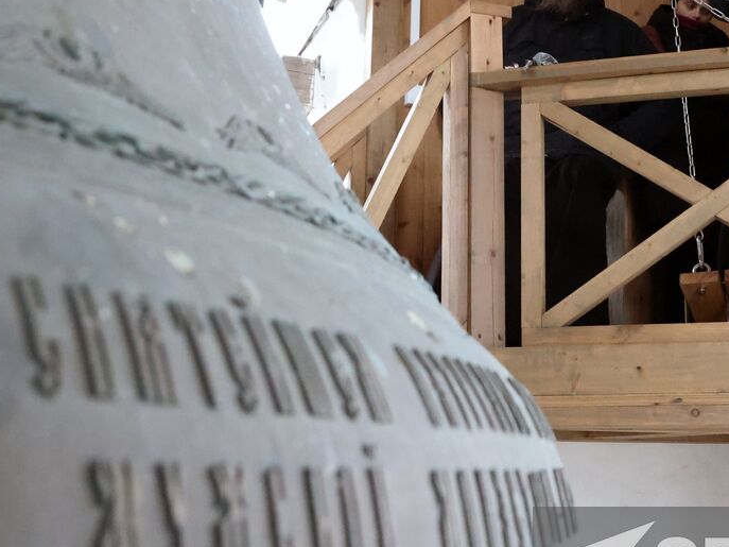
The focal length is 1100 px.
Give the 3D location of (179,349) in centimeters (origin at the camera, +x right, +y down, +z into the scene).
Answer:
(-7, 3, 43)

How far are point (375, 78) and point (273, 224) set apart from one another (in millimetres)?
2120

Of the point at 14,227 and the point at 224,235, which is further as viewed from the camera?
the point at 224,235

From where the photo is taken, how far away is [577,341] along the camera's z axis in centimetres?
256

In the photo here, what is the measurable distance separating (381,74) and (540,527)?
2145mm

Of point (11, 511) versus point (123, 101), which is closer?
point (11, 511)

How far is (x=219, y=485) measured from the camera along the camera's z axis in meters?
0.41

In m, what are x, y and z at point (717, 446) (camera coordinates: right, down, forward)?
(1.36, 0.67, 4.17)

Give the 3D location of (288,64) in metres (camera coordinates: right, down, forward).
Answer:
(-0.27, -0.74, 3.92)

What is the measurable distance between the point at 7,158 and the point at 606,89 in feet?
7.72

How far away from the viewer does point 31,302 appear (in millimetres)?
391

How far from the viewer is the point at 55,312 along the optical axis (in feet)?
1.30

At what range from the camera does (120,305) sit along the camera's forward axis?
0.42m

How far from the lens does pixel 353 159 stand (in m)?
3.63

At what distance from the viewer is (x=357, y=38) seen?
175 inches

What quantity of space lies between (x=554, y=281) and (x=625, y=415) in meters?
0.57

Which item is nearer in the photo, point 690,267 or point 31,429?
point 31,429

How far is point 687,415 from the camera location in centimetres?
246

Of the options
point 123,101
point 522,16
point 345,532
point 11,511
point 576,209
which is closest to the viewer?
point 11,511

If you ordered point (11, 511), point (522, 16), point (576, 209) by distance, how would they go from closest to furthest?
1. point (11, 511)
2. point (576, 209)
3. point (522, 16)

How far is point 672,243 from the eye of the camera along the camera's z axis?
2.50 meters

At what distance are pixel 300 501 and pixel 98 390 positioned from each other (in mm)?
91

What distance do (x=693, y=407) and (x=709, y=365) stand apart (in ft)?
0.35
